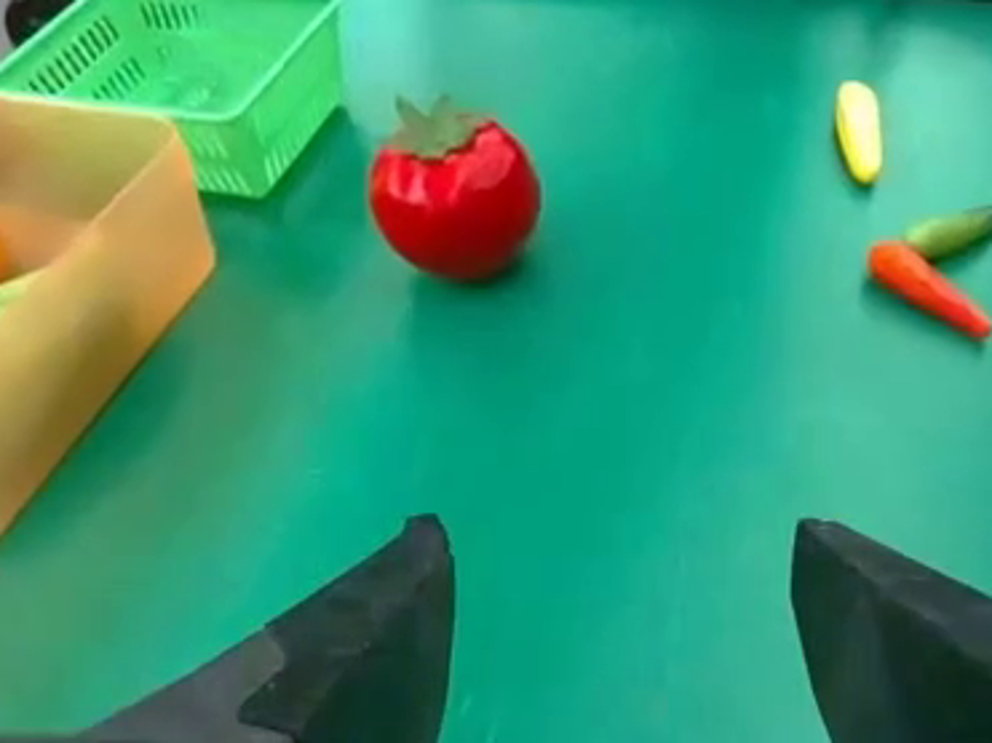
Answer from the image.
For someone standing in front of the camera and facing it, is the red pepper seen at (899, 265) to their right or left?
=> left
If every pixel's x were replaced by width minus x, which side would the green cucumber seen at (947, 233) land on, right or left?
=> left
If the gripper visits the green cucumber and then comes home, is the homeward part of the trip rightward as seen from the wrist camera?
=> no
